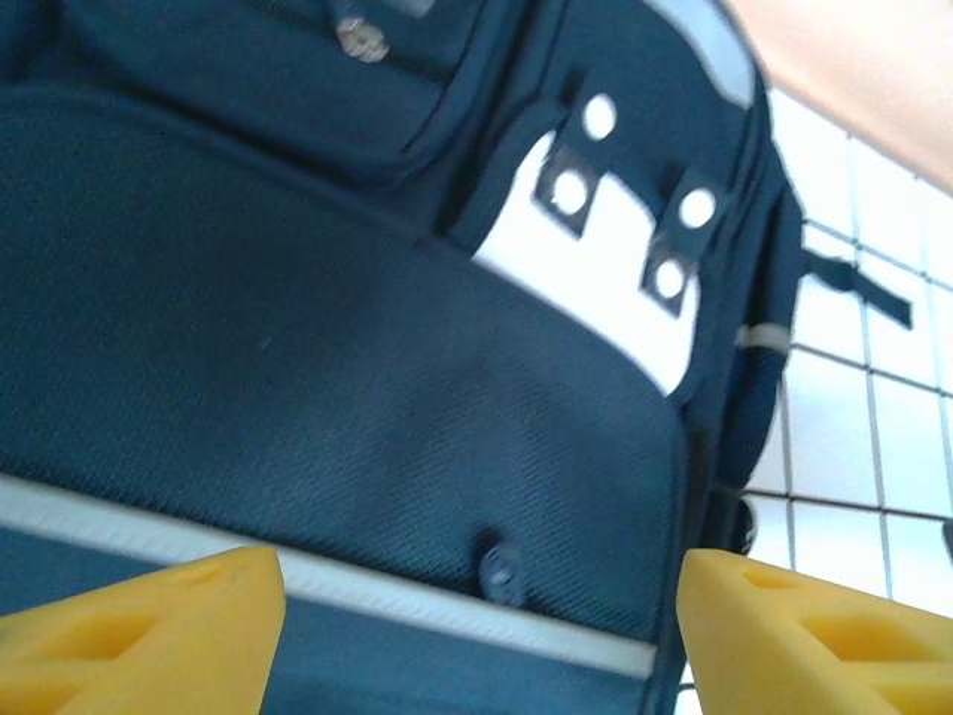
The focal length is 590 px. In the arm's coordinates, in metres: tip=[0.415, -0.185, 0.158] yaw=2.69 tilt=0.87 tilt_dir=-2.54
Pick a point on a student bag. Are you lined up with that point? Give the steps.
Student bag: pixel (298, 373)
Spot straight below the gripper: (350, 554)
Gap right in the image ~ -0.017 m
Gap up in the image ~ 0.044 m
Image right, in the arm's axes = (cos(yaw), sin(yaw)) = (cos(2.69), sin(2.69)) = (-0.900, 0.436)
Image up, in the arm's axes = (-sin(yaw), cos(yaw)) = (-0.436, -0.900)
Move = gap right * image right + gap up * image up = -0.017 * (-0.900, 0.436) + 0.044 * (-0.436, -0.900) = (-0.004, -0.047) m
Goal = tip + move = (0.415, -0.185) + (-0.004, -0.047) = (0.411, -0.232) m
Length of the move = sqrt((-0.004)**2 + (-0.047)**2) = 0.047 m
Lined up (within 0.02 m)? 0.047 >= 0.02, so no
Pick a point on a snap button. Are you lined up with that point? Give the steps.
Snap button: pixel (502, 569)
Spot straight below the gripper: (350, 554)
Gap right in the image ~ 0.044 m
Gap up in the image ~ -0.005 m
Image right, in the arm's axes = (cos(yaw), sin(yaw)) = (cos(2.69), sin(2.69)) = (-0.900, 0.436)
Image up, in the arm's axes = (-sin(yaw), cos(yaw)) = (-0.436, -0.900)
Move = gap right * image right + gap up * image up = 0.044 * (-0.900, 0.436) + (-0.005) * (-0.436, -0.900) = (-0.037, 0.024) m
Goal = tip + move = (0.415, -0.185) + (-0.037, 0.024) = (0.378, -0.161) m
Length of the move = sqrt((-0.037)**2 + 0.024**2) = 0.044 m
Lined up (within 0.02 m)? 0.044 >= 0.02, so no
